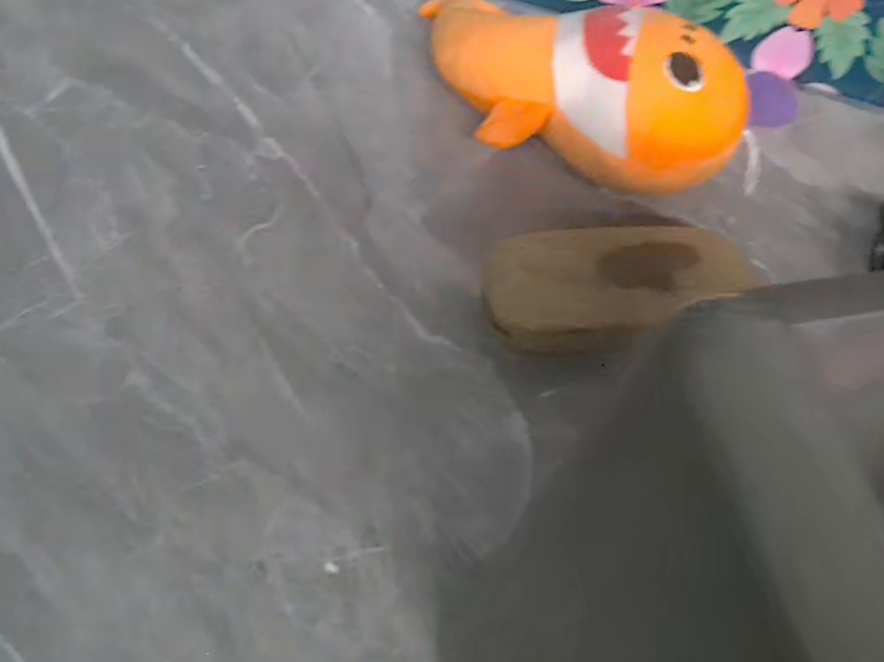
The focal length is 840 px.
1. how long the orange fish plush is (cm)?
17.7
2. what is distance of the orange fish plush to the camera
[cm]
46.0
